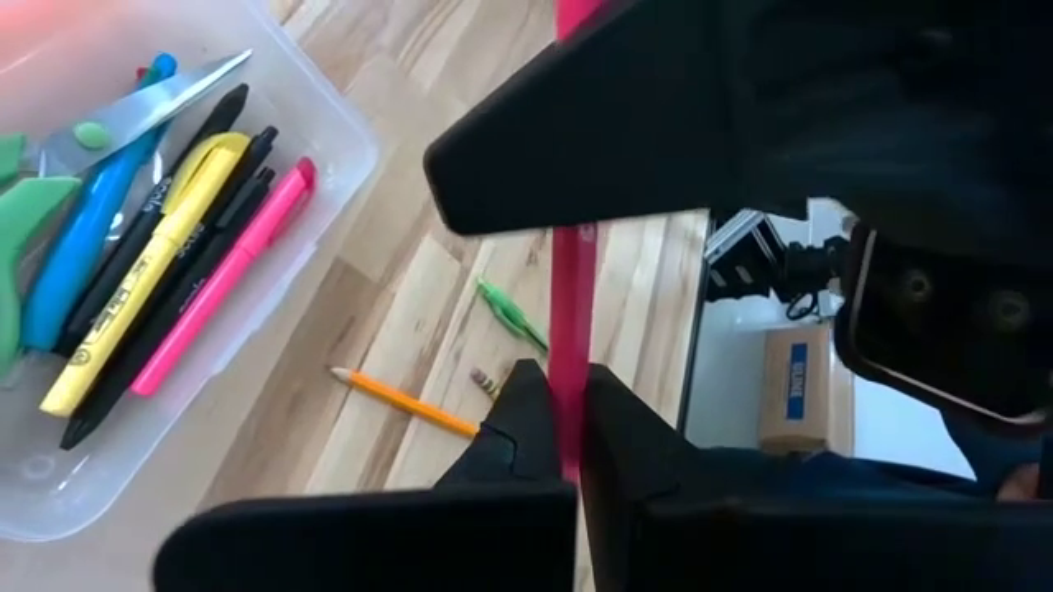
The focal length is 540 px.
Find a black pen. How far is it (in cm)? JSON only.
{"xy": [140, 342], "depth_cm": 21.4}
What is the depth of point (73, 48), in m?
0.21
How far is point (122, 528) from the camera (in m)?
0.21
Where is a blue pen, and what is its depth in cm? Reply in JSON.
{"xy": [74, 254], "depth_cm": 19.7}
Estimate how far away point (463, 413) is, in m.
0.35
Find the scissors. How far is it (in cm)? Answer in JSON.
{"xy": [83, 142], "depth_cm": 20.0}
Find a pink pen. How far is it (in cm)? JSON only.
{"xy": [287, 199], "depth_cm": 26.6}
